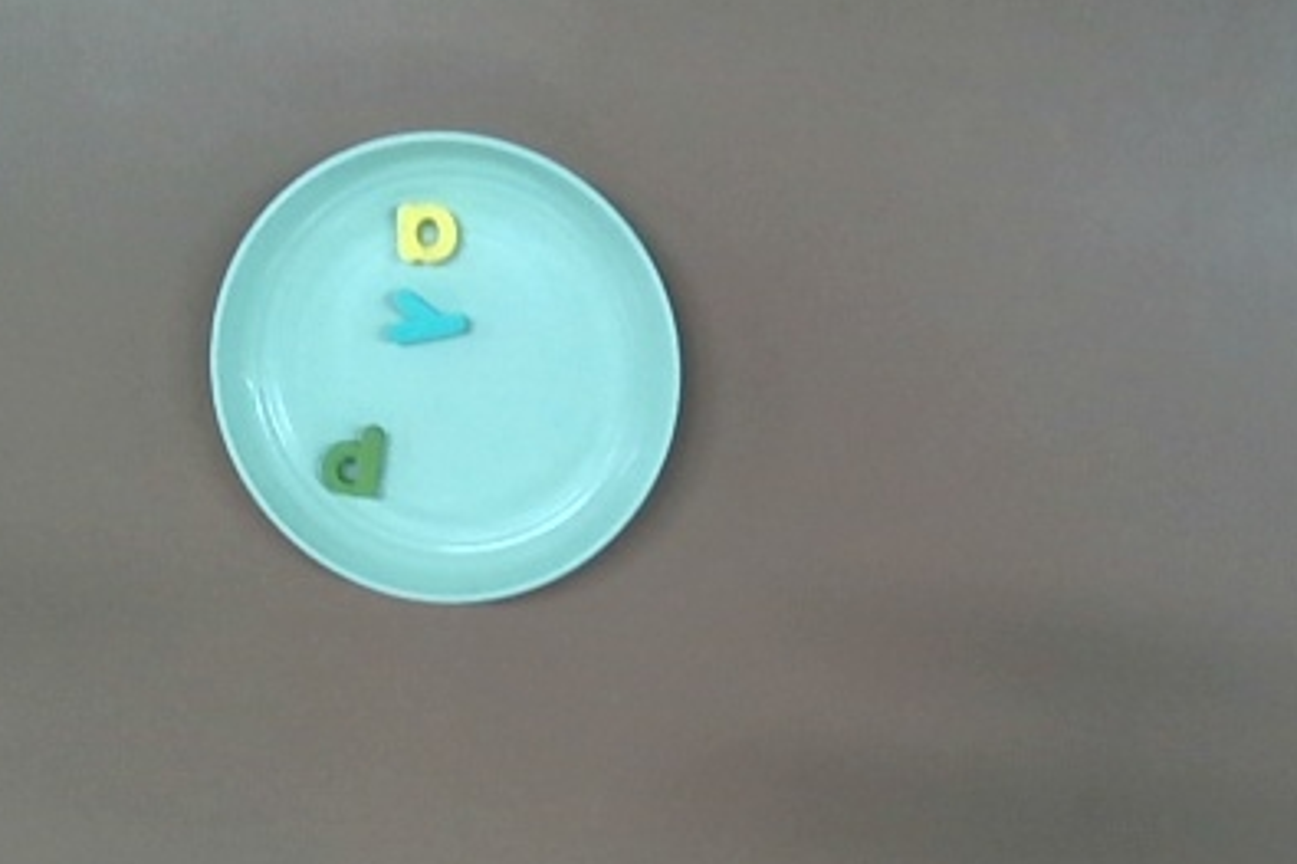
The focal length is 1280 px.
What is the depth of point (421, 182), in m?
0.534
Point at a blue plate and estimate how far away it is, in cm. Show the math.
Location: (448, 405)
Edge pixels: (211, 366), (678, 366)
Size in the image = 678 - 211 = 467 px
Actual size ≈ 19.8 cm
Depth = focal length × actual size / size in the image = 1280 × 19.8 / 467 = 54.3 cm
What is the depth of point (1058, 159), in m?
0.544
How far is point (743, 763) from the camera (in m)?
0.603
